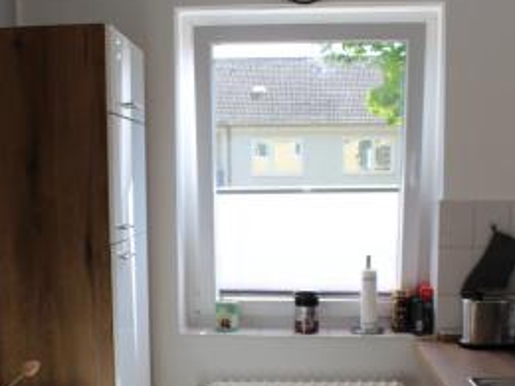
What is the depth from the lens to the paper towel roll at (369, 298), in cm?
344.1
